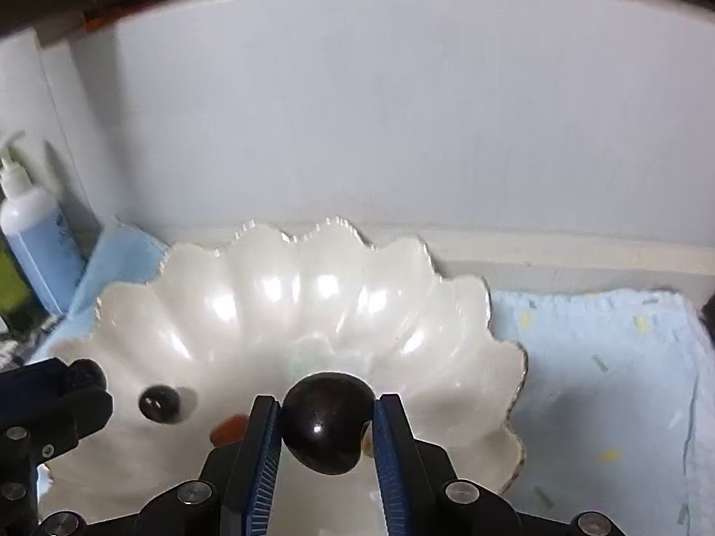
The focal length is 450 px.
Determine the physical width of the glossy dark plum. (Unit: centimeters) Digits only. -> 2.5
